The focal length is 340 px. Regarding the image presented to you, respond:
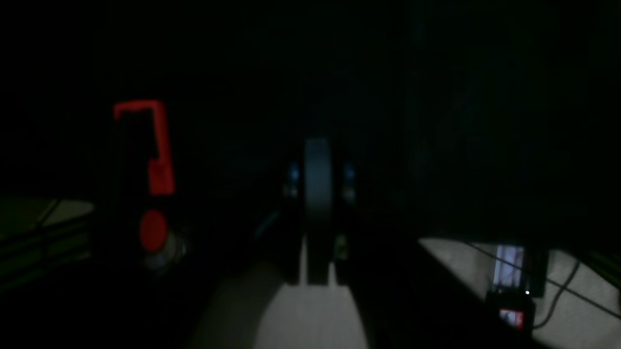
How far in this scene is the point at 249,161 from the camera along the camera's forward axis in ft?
0.661

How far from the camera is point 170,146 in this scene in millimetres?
212

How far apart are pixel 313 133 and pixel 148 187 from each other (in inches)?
3.81

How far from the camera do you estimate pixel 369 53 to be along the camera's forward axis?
0.181 meters

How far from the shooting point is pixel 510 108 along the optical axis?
6.62 inches

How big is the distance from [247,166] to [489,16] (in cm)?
14.9

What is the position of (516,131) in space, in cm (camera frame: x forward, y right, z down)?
(16.8, 10.3, -2.2)

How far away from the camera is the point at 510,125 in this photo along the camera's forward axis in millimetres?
169

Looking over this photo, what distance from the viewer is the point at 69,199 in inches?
9.37

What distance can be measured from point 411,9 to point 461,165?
0.277ft

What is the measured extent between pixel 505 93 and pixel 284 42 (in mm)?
118

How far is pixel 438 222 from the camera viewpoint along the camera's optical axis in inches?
7.13

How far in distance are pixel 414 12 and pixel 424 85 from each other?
3.7 centimetres

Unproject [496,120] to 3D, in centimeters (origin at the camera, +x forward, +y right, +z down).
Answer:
(17.0, 9.3, -2.7)

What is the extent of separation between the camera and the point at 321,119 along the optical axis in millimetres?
190

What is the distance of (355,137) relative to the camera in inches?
7.35

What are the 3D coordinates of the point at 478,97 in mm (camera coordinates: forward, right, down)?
(171, 84, -39)

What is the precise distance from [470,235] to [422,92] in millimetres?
79
